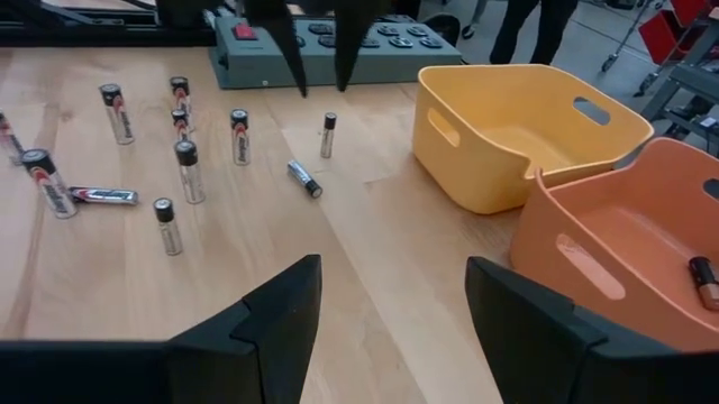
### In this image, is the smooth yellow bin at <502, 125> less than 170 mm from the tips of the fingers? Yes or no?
no

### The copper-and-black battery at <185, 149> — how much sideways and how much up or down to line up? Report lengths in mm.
left: 129 mm, then up: 4 mm

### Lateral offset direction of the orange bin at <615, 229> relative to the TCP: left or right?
right

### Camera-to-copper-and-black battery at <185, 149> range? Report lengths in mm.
about 243 mm

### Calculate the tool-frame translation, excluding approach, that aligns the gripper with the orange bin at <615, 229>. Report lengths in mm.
right: 221 mm, then down: 83 mm

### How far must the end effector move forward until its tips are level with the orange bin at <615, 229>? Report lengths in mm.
about 206 mm

